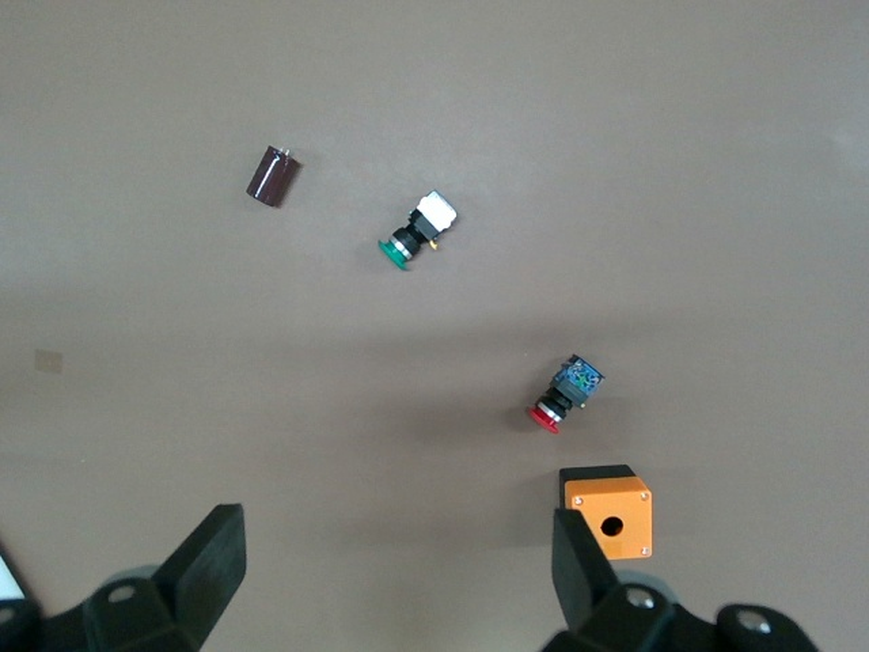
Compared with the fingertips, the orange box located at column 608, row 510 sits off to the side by 18 centimetres to the right.
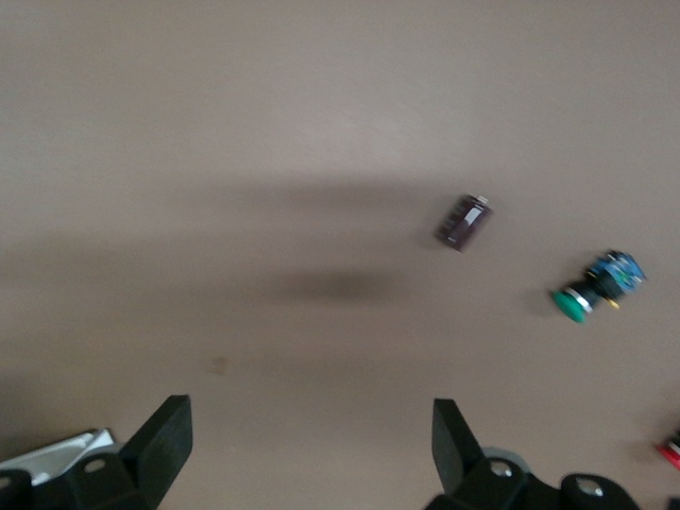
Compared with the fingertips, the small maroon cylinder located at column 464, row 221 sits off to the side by 13 centimetres to the right.
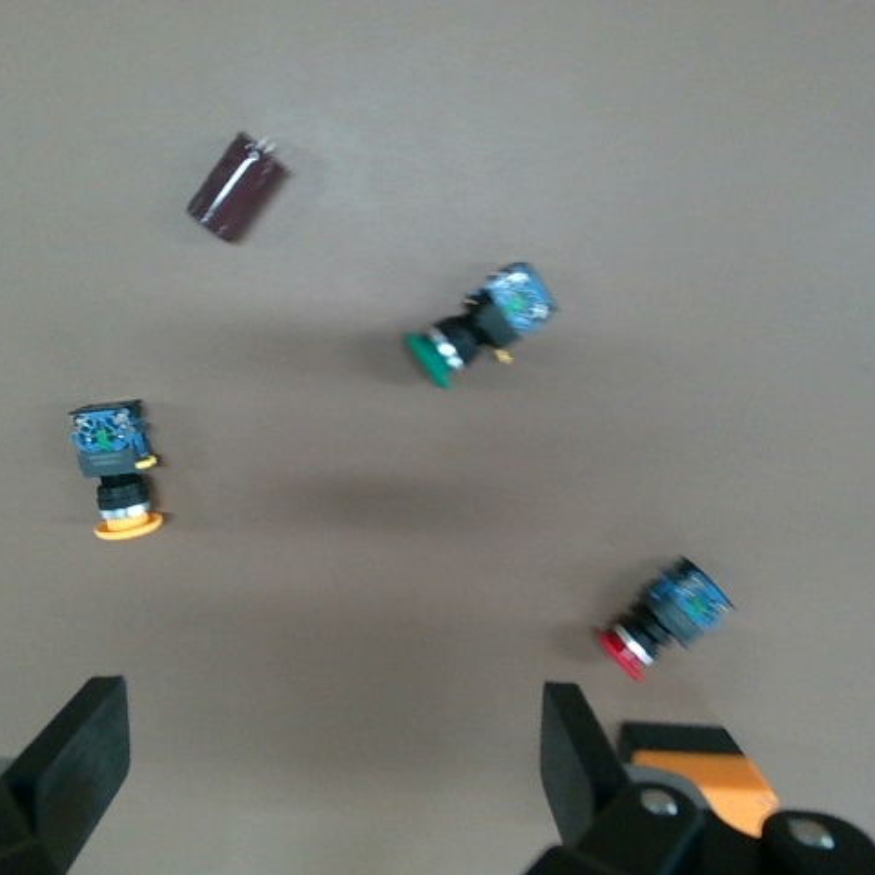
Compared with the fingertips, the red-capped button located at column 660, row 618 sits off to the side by 18 centimetres to the right.
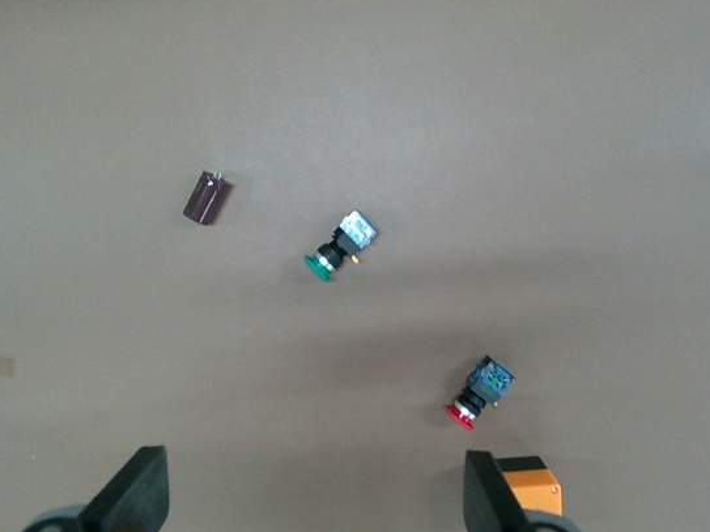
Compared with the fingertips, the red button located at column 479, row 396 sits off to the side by 15 centimetres to the right.
